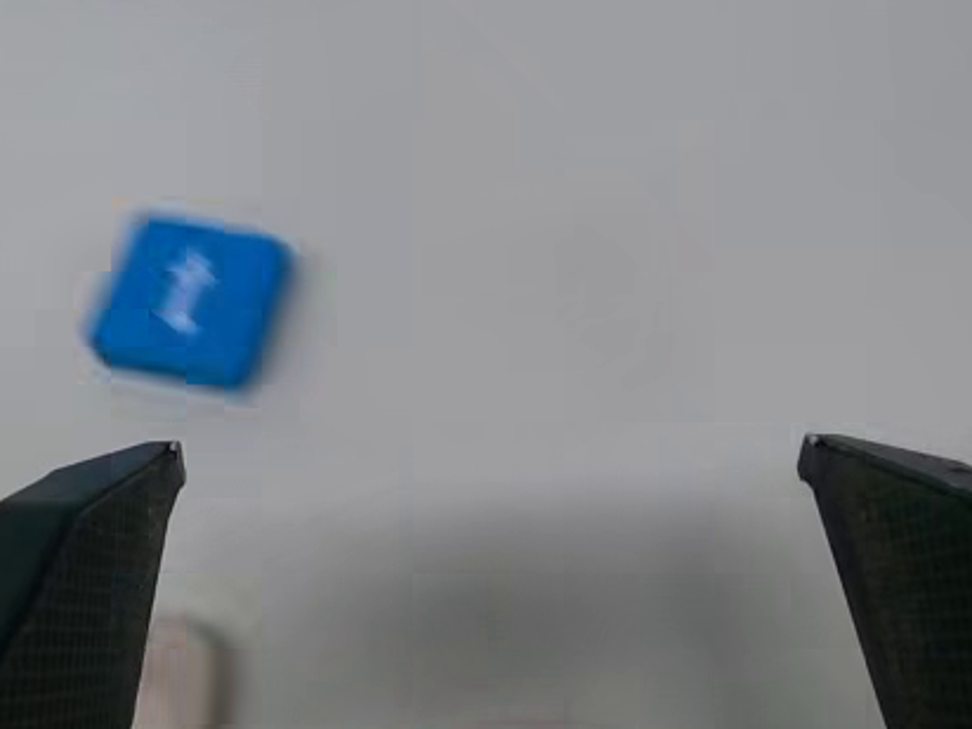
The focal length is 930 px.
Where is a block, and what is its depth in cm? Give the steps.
Pixel: (194, 291)
Endpoints: (111, 281), (271, 321)
Apparent size = √((271 - 111)² + (321 - 281)²) = 165 px
Physical size ≈ 3.1 cm
Distance = focal length × physical size / apparent size = 930 × 3.1 / 165 = 17.5 cm
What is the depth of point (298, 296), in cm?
17.8
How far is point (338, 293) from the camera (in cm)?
17.7
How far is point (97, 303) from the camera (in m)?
0.169
